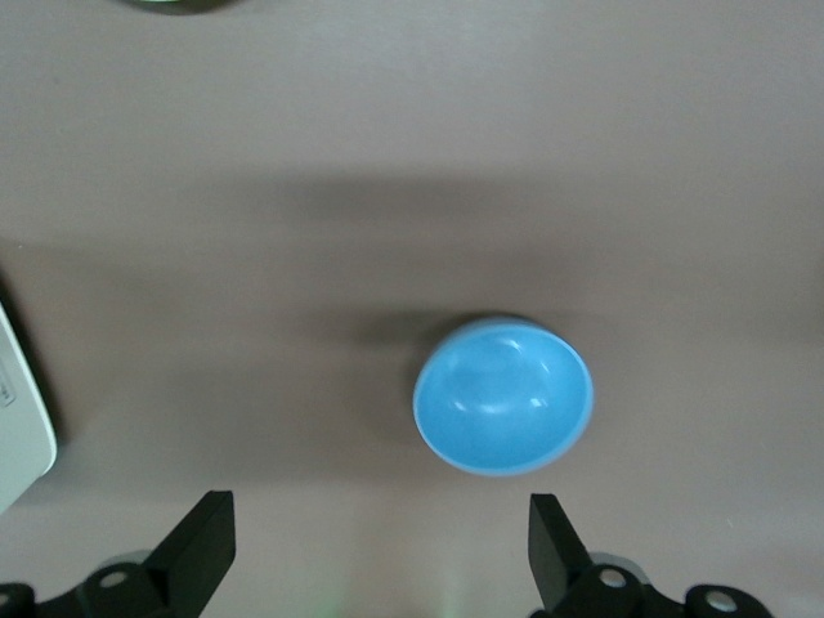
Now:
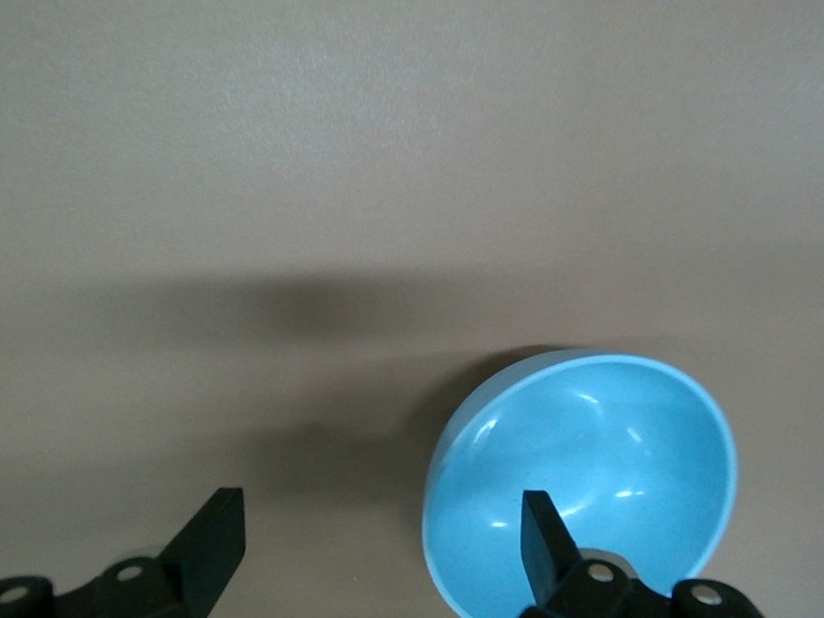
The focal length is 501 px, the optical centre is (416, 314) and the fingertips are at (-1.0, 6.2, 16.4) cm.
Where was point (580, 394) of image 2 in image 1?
[513, 343]
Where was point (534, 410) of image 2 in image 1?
[485, 348]
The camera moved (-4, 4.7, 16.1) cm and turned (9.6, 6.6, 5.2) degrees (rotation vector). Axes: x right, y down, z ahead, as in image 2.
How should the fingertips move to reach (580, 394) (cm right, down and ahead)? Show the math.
Match in image 1: (513, 343)
Lens distortion: small
With the camera's turn undone = (513, 343) rotated by (-9.6, -6.6, -5.2) degrees = (462, 421)
Disparity in x = 462 − 580 = -118 px
Pixels from centre = 462 − 416 = 46 px
Depth = (focal length × move right − pixels from centre × move ahead) / disparity = (501 × (-4) − 46 × 16.1) / (-118) = (-2004 − 740.6) / (-118) = -2744.6 / (-118) = 23.3 cm
Right of the camera = (x − centre x) × depth / focal length = (580 − 416) × 23.3 / 501 = 7.6 cm
Down from the camera = (y − centre y) × depth / focal length = (394 − 314) × 23.3 / 501 = 3.7 cm
From the fingertips = (right, down, depth) − fingertips = (7.6, 3.7, 23.3) − (-1.0, 6.2, 16.4) = (8.6, -2.5, 6.9) cm
Between the fingers? no
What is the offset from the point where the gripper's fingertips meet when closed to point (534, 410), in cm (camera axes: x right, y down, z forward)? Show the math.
Match in image 1: (485, 348)
Lens distortion: small
With the camera's turn undone = (485, 348) rotated by (-9.6, -6.6, -5.2) degrees = (434, 429)
Disparity in x = 434 − 534 = -100 px
Pixels from centre = 434 − 416 = 18 px
Depth = (focal length × move right − pixels from centre × move ahead) / disparity = (501 × (-4) − 18 × 16.1) / (-100) = (-2004 − 289.8) / (-100) = -2293.8 / (-100) = 22.9 cm
Right of the camera = (x − centre x) × depth / focal length = (534 − 416) × 22.9 / 501 = 5.4 cm
Down from the camera = (y − centre y) × depth / focal length = (410 − 314) × 22.9 / 501 = 4.4 cm
From the fingertips = (right, down, depth) − fingertips = (5.4, 4.4, 22.9) − (-1.0, 6.2, 16.4) = (6.4, -1.8, 6.5) cm
Between the fingers? no
